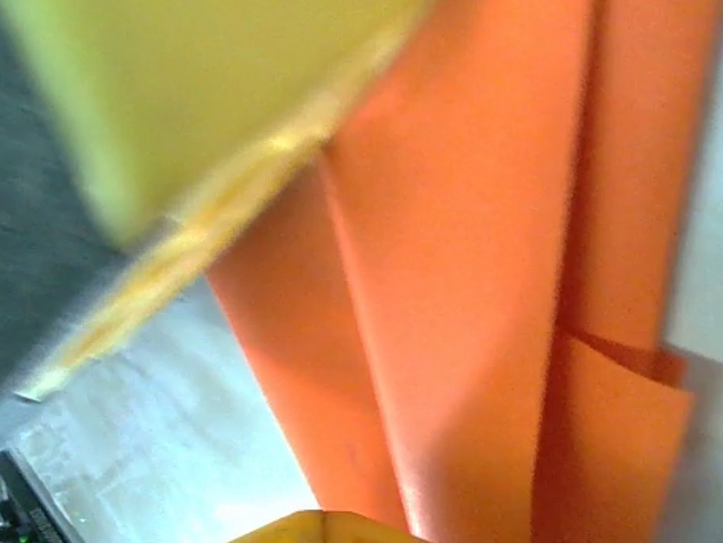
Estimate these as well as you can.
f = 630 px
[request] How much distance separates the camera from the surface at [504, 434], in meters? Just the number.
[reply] 0.075
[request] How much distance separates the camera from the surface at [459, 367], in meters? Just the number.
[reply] 0.077
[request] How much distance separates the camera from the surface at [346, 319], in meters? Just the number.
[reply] 0.094
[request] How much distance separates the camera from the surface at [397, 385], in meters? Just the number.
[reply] 0.086
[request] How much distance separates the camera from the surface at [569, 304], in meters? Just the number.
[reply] 0.065
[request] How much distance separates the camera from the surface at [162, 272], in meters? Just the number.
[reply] 0.059
